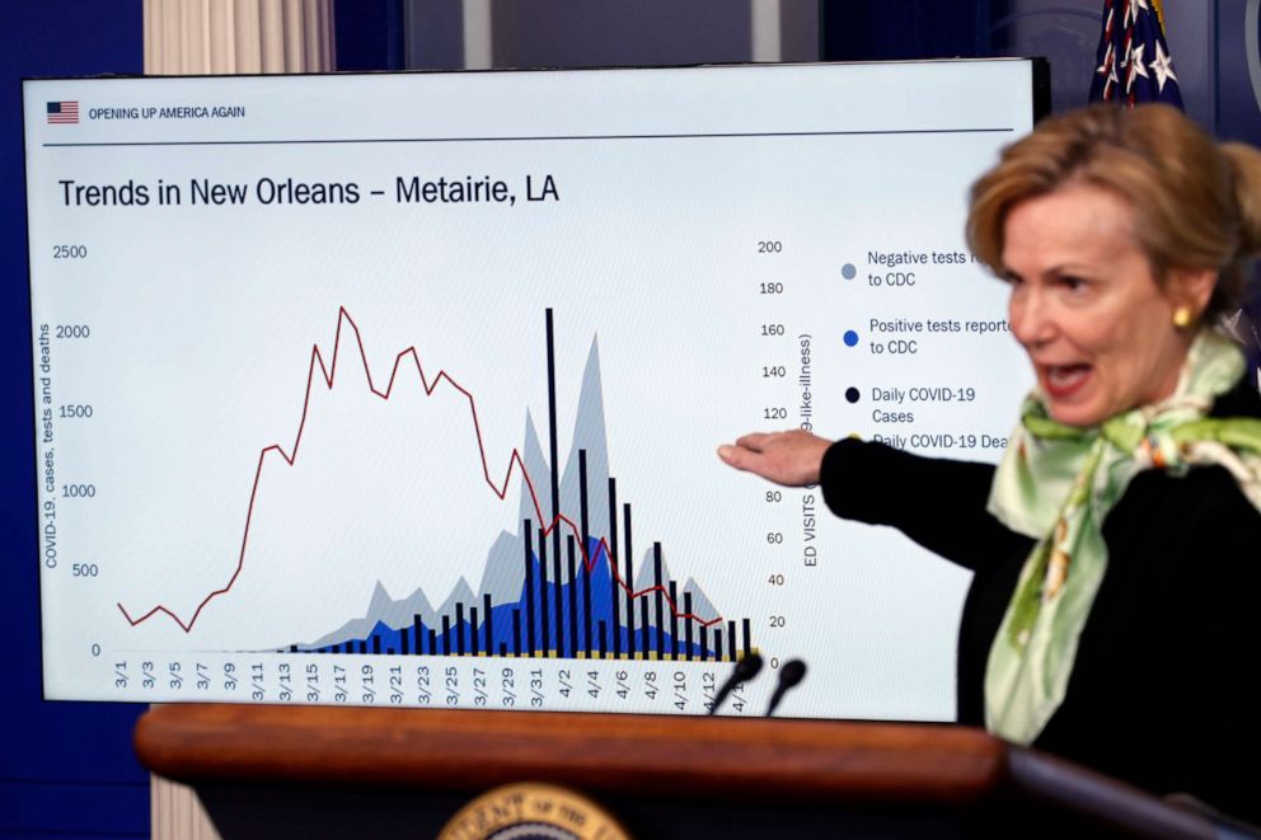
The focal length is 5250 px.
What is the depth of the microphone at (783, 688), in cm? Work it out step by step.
Edges: (805, 662), (764, 716)
Real size parallel to the image plane ≈ 8.7 cm
Size in pixels = sqrt((805 - 764)^2 + (716 - 662)^2) = 68 px
Distance = focal length * real size / size in pixels = 5250 * 8.7 / 68 = 671.7 cm
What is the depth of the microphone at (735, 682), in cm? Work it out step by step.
Edges: (760, 653), (707, 713)
Real size parallel to the image plane ≈ 10.1 cm
Size in pixels = sqrt((760 - 707)^2 + (713 - 653)^2) = 80 px
Distance = focal length * real size / size in pixels = 5250 * 10.1 / 80 = 662.8 cm
